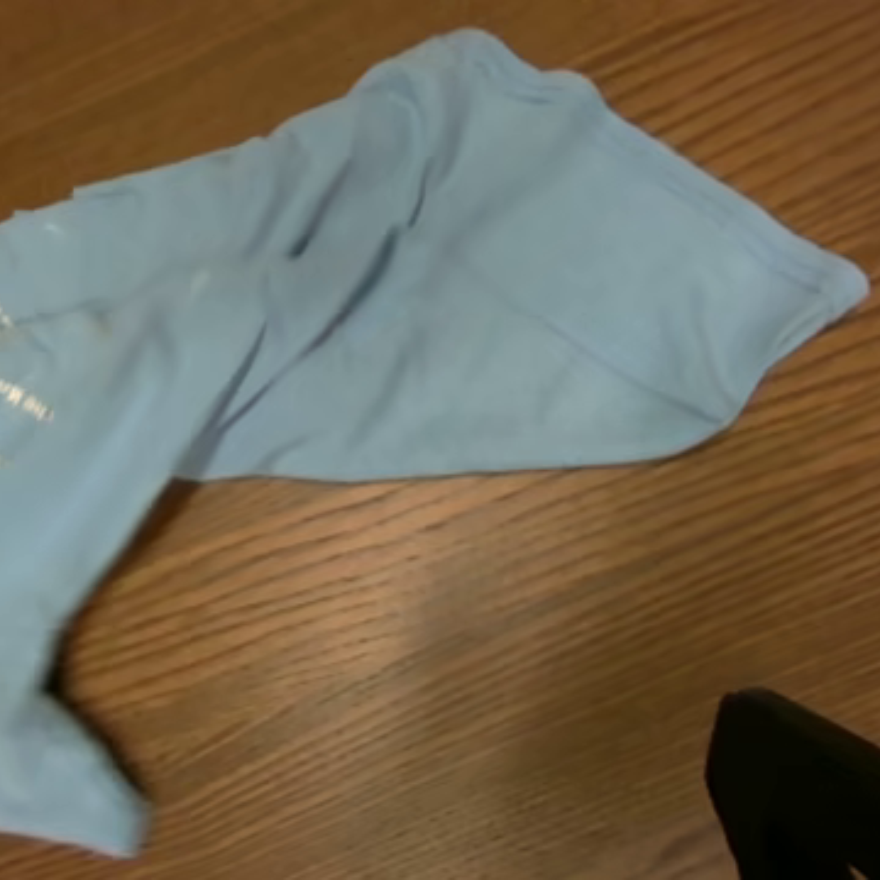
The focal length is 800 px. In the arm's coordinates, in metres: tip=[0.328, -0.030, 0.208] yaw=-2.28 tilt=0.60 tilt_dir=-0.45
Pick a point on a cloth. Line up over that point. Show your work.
Cloth: at (441, 284)
Where the gripper would land: (441, 612)
Gap right in the image ≈ 0.002 m
Gap up in the image ≈ 0.131 m
Image right, in the arm's axes = (cos(yaw), sin(yaw)) = (cos(-2.28), sin(-2.28)) = (-0.651, -0.759)
Image up, in the arm's axes = (-sin(yaw), cos(yaw)) = (0.759, -0.651)
Move = gap right × image right + gap up × image up = 0.002 × (-0.651, -0.759) + 0.131 × (0.759, -0.651) = (0.098, -0.087) m
New position = tip + move = (0.328, -0.030) + (0.098, -0.087) = (0.426, -0.117) m
Length of the move = √(0.098² + (-0.087)²) = 0.131 m
Lined up before moving (within 0.02 m)? 0.131 ≥ 0.02, so no
